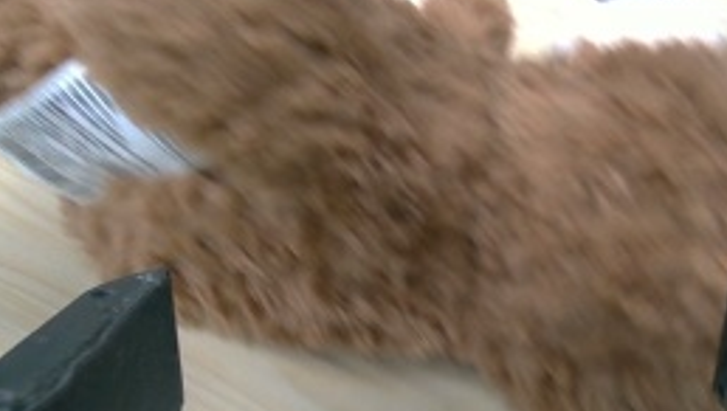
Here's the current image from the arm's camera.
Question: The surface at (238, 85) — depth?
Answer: Its depth is about 0.156 m.

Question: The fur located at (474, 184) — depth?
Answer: Its depth is about 0.177 m.

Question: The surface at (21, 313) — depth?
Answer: Its depth is about 0.257 m.

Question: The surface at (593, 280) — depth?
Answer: Its depth is about 0.164 m.

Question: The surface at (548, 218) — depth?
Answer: Its depth is about 0.171 m.

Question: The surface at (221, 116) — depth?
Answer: Its depth is about 0.159 m.

